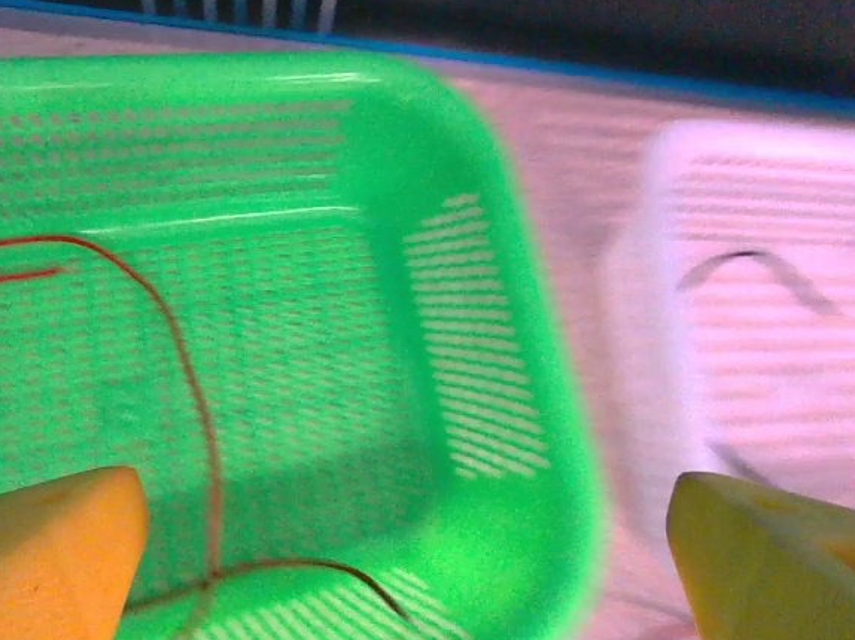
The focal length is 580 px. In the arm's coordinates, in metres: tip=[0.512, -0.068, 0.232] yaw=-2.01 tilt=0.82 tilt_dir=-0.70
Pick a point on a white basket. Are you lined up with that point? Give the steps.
White basket: pixel (726, 363)
Where the gripper would land, going straight down: (295, 484)
Error right in the image ≈ 0.274 m
Error up in the image ≈ 0.076 m
Image right, in the arm's axes = (cos(yaw), sin(yaw)) = (cos(-2.01), sin(-2.01)) = (-0.425, -0.905)
Image up, in the arm's axes = (-sin(yaw), cos(yaw)) = (0.905, -0.425)
Move = error right × image right + error up × image up = 0.274 × (-0.425, -0.905) + 0.076 × (0.905, -0.425) = (-0.048, -0.280) m
Goal = tip + move = (0.512, -0.068) + (-0.048, -0.280) = (0.464, -0.348) m
Length of the move = √((-0.048)² + (-0.280)²) = 0.284 m
Lined up (within 0.02 m)? 0.284 ≥ 0.02, so no
